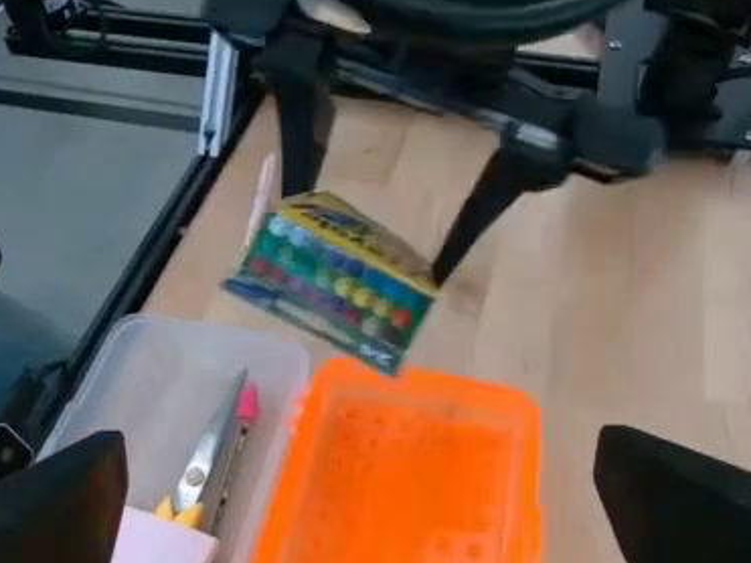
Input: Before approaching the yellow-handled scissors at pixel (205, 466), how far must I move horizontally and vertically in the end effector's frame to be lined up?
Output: left: 7.6 cm, then down: 15.0 cm
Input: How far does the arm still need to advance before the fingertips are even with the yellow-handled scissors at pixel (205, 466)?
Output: about 25.4 cm
